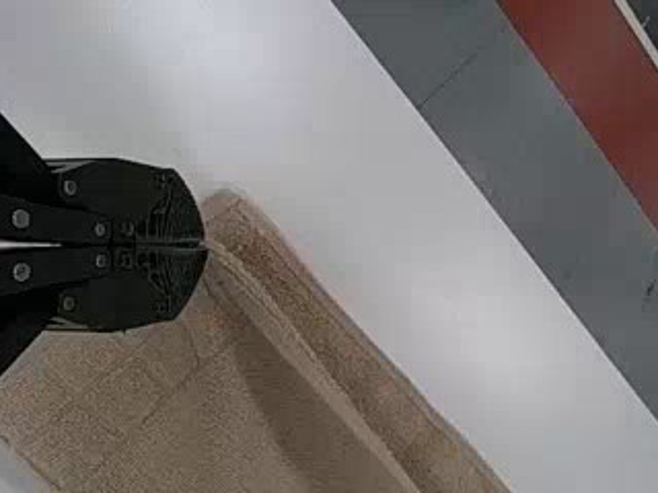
How far into the scene is the towel at (278,409), counting from the camera?
1. 272 millimeters 2. 129 millimeters
1

What distance is the spot at pixel (564,344) from the camera at?
1. 393 millimeters 2. 593 millimeters
1

Given 700 millimeters, is the spot at pixel (599,200) nearer the camera than that?
1. No 2. Yes
1

How far is the spot at pixel (531,393) from where the picture was taken?
1. 213 millimeters 2. 366 millimeters 3. 1077 millimeters 4. 627 millimeters
2

How far from the camera would you say the spot at pixel (535,103) is?
1. 2992 millimeters 2. 5151 millimeters 3. 8868 millimeters 4. 1738 millimeters
4

depth check: the spot at pixel (469,50) vs the spot at pixel (85,87), which is farther
1. the spot at pixel (85,87) 2. the spot at pixel (469,50)
2

